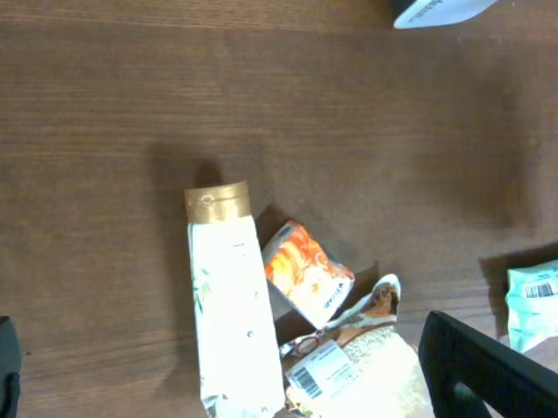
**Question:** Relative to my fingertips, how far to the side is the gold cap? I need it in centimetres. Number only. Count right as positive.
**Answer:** -0.4

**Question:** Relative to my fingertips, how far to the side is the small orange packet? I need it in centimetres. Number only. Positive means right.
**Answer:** 7.4

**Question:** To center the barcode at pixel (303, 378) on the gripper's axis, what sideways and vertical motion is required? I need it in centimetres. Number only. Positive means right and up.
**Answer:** [6.4, -20.0]

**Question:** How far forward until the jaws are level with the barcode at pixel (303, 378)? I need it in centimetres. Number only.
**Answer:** 15.2

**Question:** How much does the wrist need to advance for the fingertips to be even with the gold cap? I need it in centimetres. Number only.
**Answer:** 18.4

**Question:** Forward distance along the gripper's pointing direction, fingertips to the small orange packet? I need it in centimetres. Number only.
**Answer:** 19.0

